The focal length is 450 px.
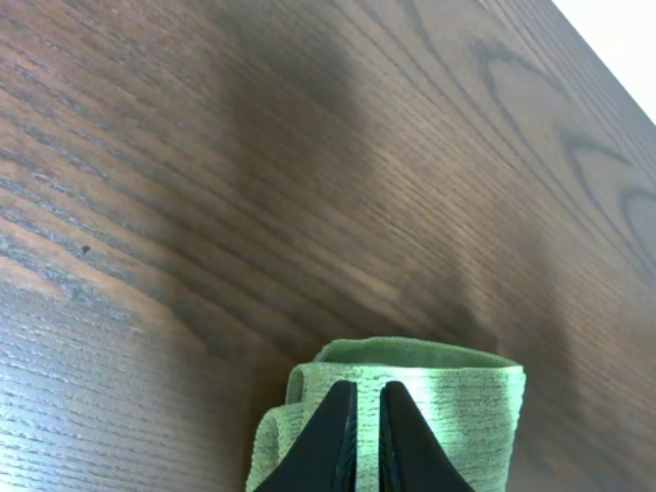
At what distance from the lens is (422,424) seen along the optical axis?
2.77 inches

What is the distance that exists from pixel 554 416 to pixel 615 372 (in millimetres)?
92

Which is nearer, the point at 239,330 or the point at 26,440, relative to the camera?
the point at 26,440

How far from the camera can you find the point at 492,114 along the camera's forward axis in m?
0.308

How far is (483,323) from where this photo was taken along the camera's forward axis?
0.958 ft

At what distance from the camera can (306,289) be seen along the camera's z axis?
233 millimetres

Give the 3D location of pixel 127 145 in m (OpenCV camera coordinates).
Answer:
(-0.086, -0.043, 0.198)

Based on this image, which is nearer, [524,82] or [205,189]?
[205,189]

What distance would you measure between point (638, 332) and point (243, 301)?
371mm

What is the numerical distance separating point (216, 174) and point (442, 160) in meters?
0.145

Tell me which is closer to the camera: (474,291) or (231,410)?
(231,410)

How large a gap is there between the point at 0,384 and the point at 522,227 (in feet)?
1.010

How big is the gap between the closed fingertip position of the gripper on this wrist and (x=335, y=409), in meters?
0.018

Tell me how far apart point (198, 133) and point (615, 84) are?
1.275 ft

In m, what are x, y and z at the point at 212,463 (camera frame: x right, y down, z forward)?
(-0.053, 0.100, 0.208)

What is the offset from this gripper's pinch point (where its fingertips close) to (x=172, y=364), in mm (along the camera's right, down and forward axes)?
(-75, 18, 107)

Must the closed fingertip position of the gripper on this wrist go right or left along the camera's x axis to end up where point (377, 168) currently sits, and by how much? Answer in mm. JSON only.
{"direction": "right", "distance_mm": 22}

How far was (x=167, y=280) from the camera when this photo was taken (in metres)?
0.203

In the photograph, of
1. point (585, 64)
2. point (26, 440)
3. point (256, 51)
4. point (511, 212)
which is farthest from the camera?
point (585, 64)

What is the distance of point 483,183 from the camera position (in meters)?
0.299

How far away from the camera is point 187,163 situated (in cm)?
21.0

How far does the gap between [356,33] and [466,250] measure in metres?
0.151

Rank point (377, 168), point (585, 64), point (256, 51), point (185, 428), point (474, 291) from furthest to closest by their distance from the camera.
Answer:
point (585, 64)
point (474, 291)
point (377, 168)
point (256, 51)
point (185, 428)

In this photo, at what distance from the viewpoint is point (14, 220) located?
0.179 meters

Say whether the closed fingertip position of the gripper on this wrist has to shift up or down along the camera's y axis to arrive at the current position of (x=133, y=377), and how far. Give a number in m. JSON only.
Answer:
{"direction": "down", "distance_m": 0.022}

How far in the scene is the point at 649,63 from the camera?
0.383 metres

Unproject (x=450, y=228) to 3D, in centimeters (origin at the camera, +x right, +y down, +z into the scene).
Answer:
(8.0, -1.1, 28.3)
